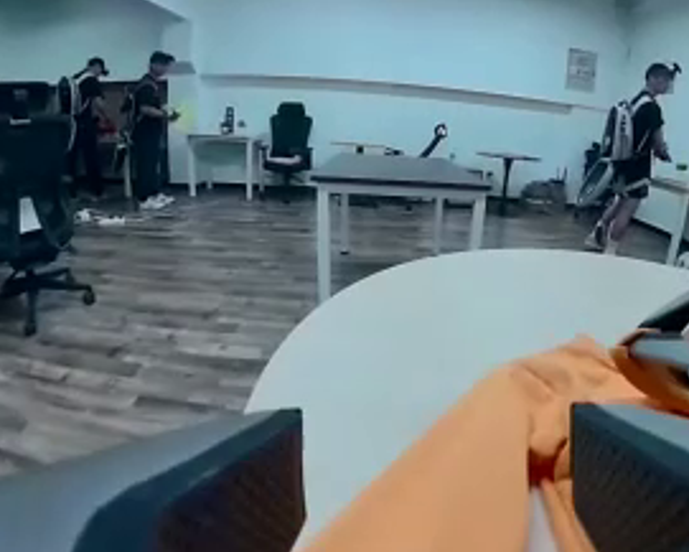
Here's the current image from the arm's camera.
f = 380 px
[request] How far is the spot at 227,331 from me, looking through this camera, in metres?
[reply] 1.884 metres, roughly.
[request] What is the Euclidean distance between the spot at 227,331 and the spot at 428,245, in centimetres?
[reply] Approximately 186.7 centimetres.
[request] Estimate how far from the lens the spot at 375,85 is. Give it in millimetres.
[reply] Close to 4327 millimetres.
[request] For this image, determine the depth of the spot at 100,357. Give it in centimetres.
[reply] I'd estimate 163.5 centimetres.
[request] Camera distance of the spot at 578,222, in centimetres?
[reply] It's roughly 398.0 centimetres from the lens.
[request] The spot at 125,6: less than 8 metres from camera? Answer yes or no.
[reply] yes
